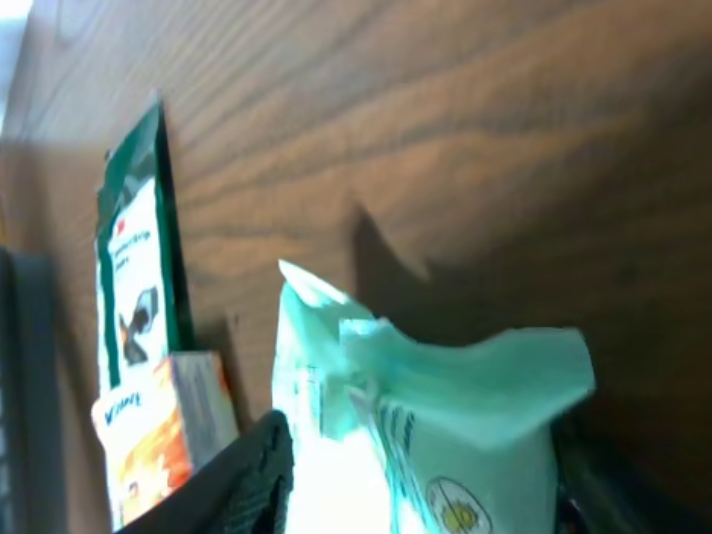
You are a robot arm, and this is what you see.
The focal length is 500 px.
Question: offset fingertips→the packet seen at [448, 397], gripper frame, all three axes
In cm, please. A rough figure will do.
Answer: 1 cm right, 1 cm up and 0 cm forward, relative to the hand.

